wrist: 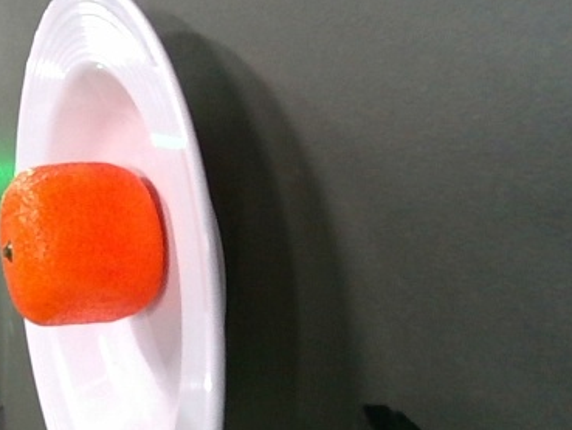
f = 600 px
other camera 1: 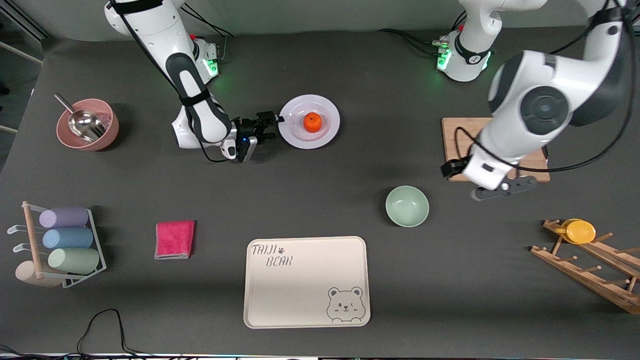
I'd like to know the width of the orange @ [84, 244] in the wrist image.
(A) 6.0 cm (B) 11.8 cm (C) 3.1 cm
(A)
